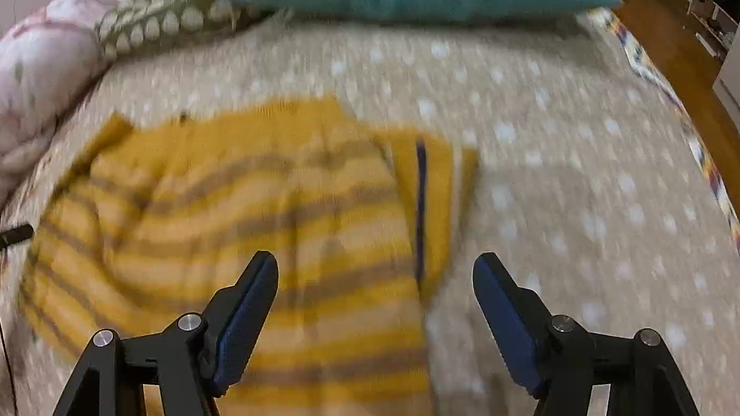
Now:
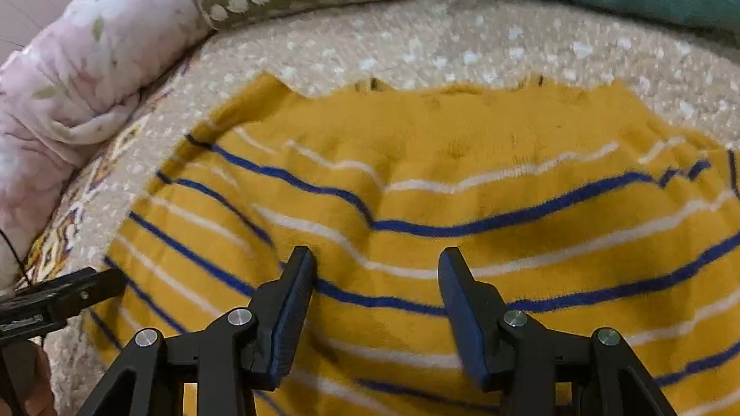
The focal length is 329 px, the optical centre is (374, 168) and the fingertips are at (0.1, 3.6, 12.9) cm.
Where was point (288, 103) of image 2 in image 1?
[130, 136]
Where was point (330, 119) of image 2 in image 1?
[155, 147]
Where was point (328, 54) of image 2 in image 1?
[173, 89]
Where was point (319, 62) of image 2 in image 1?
[166, 97]
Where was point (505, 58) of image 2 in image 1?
[278, 84]
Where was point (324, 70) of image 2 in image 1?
[168, 104]
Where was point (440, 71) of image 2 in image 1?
[232, 101]
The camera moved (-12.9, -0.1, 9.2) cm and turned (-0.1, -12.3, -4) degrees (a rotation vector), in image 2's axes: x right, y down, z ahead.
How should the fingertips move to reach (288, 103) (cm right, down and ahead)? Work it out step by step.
Same point in image 1: (130, 136)
Lens distortion: too large to triangulate
Depth ≈ 23.8 cm
Right of the camera ≈ -6.5 cm
Down from the camera ≈ -4.9 cm
Offset = (right, down, depth) − fingertips = (-6.5, -4.9, 23.8) − (0.1, 3.6, 12.9) = (-6.6, -8.5, 10.9) cm
Between the fingers? no
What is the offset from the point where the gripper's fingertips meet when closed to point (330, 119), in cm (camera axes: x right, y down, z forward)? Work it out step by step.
Same point in image 1: (155, 147)
Lens distortion: too large to triangulate
Depth ≈ 19.7 cm
Right of the camera = (x − centre x) × depth / focal length = (330 − 374) × 19.7 / 329 = -2.6 cm
Down from the camera = (y − centre y) × depth / focal length = (119 − 168) × 19.7 / 329 = -2.9 cm
Offset = (right, down, depth) − fingertips = (-2.6, -2.9, 19.7) − (0.1, 3.6, 12.9) = (-2.7, -6.5, 6.8) cm
Between the fingers? no
